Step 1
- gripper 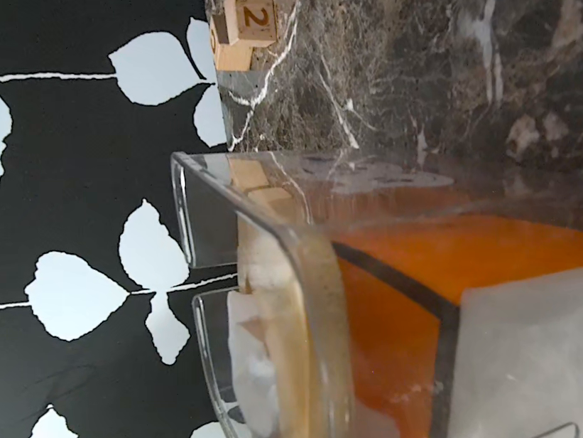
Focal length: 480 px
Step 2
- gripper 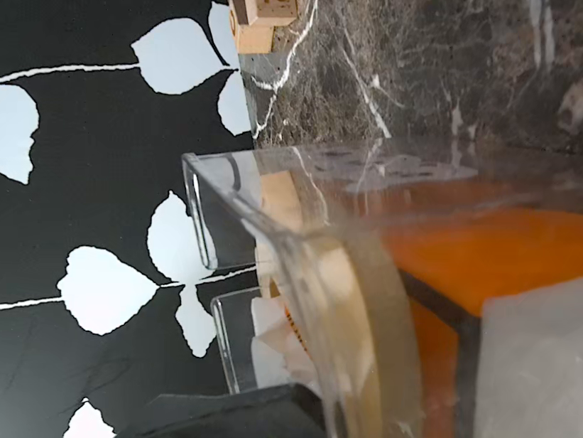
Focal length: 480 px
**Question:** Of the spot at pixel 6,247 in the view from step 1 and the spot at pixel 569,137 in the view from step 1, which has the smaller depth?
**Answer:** the spot at pixel 569,137 in the view from step 1

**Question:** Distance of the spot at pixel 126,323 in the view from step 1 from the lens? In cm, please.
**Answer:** 65.2 centimetres

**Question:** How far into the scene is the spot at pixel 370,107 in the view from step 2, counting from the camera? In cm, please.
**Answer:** 28.5 centimetres

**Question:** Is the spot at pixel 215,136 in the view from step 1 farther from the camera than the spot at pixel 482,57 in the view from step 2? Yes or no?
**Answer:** yes

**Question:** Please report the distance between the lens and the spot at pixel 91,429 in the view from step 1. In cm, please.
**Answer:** 64.4 centimetres

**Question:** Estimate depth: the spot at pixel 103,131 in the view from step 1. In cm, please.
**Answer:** 64.0 centimetres

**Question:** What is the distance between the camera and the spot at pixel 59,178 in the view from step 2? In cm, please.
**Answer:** 61.4 centimetres

